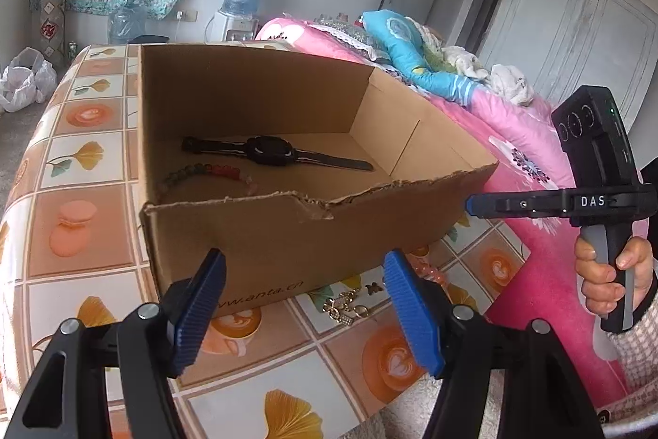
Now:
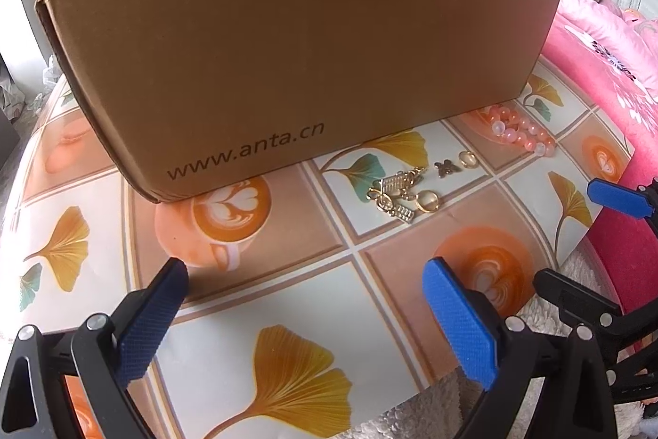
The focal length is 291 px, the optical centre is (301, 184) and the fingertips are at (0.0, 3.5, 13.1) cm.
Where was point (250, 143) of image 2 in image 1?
[255, 294]
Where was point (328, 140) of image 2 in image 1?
[303, 288]
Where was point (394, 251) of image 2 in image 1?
[341, 343]
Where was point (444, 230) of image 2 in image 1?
[371, 330]
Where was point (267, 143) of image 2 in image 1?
[265, 293]
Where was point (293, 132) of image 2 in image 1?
[283, 287]
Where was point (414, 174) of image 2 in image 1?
[352, 294]
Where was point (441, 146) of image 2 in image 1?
[370, 273]
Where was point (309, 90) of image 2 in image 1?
[302, 261]
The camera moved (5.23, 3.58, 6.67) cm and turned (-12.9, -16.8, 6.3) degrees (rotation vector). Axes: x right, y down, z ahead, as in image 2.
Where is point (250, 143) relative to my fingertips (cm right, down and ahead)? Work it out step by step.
Same point in image 1: (255, 294)
Lens distortion: small
Without the rotation = (255, 294) rotated by (12.9, 16.8, -6.3) degrees = (350, 223)
Disparity in x = 350 - 250 = 100 px
Pixels from centre = 350 - 301 = 49 px
Depth = (focal length * move right - pixels from centre * move ahead) / disparity = (291 * 5.23 - 49 * 6.67) / 100 = (1521.93 - 326.83) / 100 = 1195.1 / 100 = 12.0 cm
Right of the camera = (x - centre x) * depth / focal length = (250 - 301) * 12.0 / 291 = -2.1 cm
Down from the camera = (y - centre y) * depth / focal length = (143 - 184) * 12.0 / 291 = -1.7 cm
Offset = (right, down, depth) - fingertips = (-2.1, -1.7, 12.0) - (0.0, 3.5, 13.1) = (-2.1, -5.2, -1.1) cm
Between the fingers? no
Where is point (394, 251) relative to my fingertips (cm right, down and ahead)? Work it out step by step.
Same point in image 1: (341, 343)
Lens distortion: significant, but it mostly cancels in the depth
Without the rotation = (341, 343) rotated by (12.9, 16.8, -6.3) degrees = (441, 266)
Disparity in x = 441 - 394 = 47 px
Pixels from centre = 441 - 301 = 140 px
Depth = (focal length * move right - pixels from centre * move ahead) / disparity = (291 * 5.23 - 140 * 6.67) / 47 = (1521.93 - 933.8) / 47 = 588.13 / 47 = 12.5 cm
Right of the camera ~ 4.2 cm
Down from the camera ~ 3.1 cm
Offset = (right, down, depth) - fingertips = (4.2, 3.1, 12.5) - (0.0, 3.5, 13.1) = (4.2, -0.4, -0.6) cm
Between the fingers? maybe
